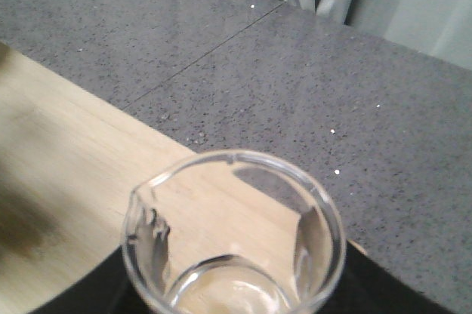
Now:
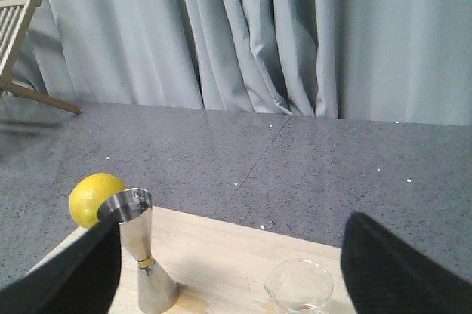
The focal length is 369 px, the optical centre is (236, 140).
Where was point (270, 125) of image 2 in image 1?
[252, 6]
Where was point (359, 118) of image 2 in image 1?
[371, 32]
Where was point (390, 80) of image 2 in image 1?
out of view
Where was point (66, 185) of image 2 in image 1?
out of view
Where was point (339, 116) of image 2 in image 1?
[346, 22]
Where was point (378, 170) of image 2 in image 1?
[377, 106]
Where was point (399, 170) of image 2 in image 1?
[405, 116]
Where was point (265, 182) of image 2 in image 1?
[216, 77]
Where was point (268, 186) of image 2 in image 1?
[219, 84]
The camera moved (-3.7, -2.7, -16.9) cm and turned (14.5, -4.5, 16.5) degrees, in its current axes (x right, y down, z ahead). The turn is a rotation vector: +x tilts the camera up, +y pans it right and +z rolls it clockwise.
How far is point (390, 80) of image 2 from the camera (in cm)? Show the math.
Match in image 1: out of view, so can't triangulate
Depth ≈ 62.3 cm
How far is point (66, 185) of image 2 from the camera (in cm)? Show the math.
Match in image 1: out of view, so can't triangulate
Depth ≈ 61.6 cm
